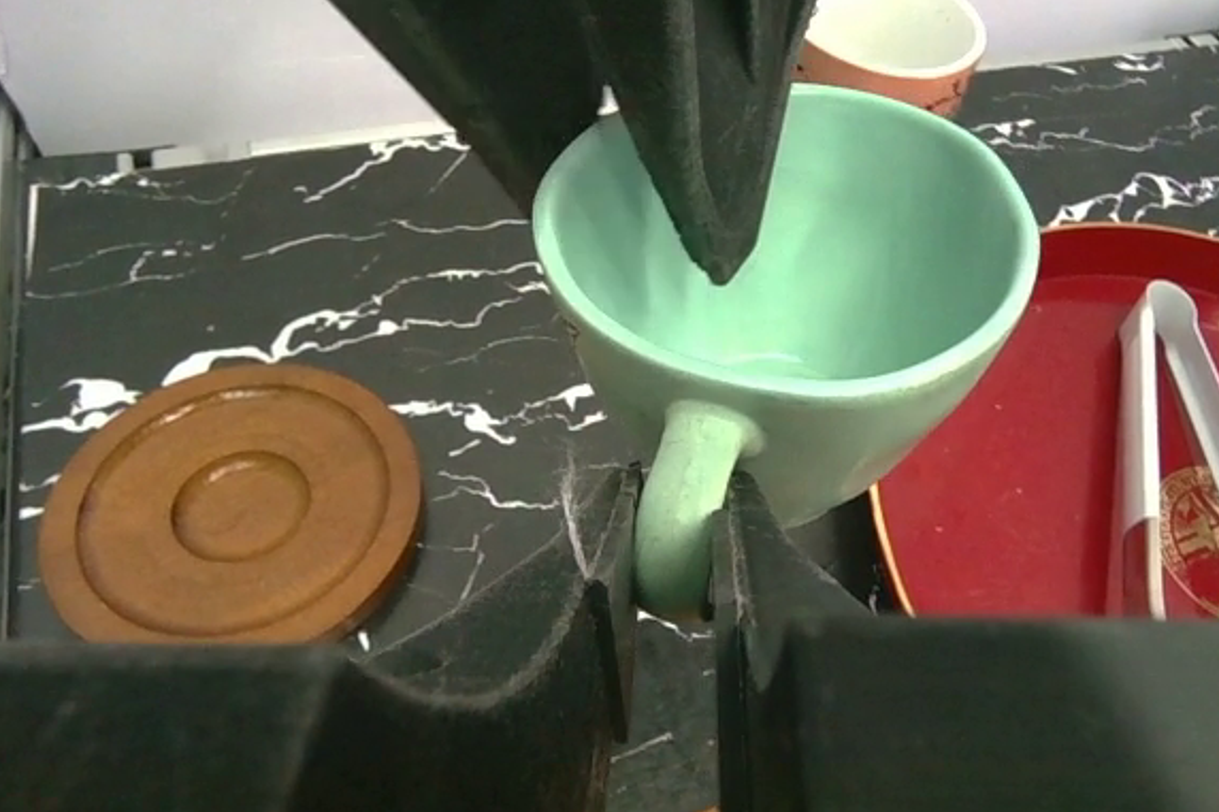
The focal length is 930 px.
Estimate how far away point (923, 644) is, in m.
0.033
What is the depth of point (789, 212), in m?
0.196
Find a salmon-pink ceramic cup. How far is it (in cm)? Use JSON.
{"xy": [894, 39], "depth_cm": 38.7}
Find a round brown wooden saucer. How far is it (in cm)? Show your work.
Position in the image: (229, 529)
Edge pixels: (47, 504), (423, 504)
Size in pixels = 423 - 47 = 376 px
Real size ~ 11.0 cm
Depth = focal length * real size / size in pixels = 930 * 11.0 / 376 = 27.2 cm
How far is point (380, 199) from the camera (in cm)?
39.3
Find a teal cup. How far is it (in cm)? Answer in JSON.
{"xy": [906, 254], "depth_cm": 18.6}
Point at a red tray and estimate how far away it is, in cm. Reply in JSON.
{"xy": [996, 499], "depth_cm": 34.2}
